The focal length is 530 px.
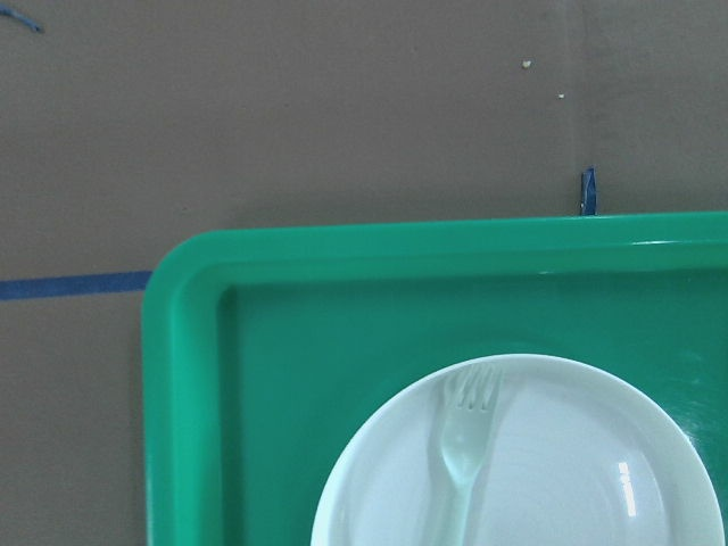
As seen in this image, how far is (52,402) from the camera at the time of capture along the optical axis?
0.261 metres

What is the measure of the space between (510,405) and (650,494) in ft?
0.259

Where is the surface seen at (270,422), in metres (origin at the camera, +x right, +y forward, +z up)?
(-0.046, 0.256, -0.071)

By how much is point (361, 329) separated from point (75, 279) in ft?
0.469

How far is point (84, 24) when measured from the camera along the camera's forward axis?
0.261m

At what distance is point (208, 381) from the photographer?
0.251 m

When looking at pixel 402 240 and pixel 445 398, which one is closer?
pixel 402 240

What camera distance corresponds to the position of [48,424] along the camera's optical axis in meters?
0.261

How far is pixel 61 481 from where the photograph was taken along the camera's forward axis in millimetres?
261

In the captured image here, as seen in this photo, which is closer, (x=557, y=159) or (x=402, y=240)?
(x=402, y=240)

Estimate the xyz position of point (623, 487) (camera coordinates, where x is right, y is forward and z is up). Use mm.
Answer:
(124, 253, -101)

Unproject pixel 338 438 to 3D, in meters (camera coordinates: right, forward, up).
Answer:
(-0.013, 0.257, -0.079)

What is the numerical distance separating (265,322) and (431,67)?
14.9 cm

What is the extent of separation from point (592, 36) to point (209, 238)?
20.8 centimetres

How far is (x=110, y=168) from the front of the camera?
0.261 metres

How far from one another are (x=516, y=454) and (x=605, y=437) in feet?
0.141

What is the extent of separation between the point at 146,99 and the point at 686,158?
0.268m

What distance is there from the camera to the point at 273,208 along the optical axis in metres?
0.260

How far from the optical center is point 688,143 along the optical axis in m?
0.259

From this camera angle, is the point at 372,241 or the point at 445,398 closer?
the point at 372,241

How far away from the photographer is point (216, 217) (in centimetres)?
26.0
